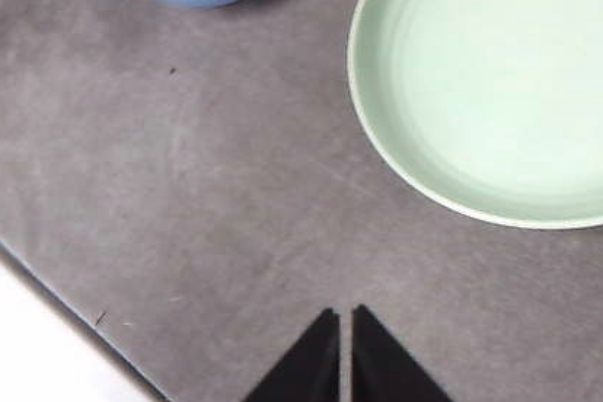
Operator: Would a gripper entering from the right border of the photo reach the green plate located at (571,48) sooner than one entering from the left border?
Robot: Yes
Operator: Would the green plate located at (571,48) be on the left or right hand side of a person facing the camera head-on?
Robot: Left
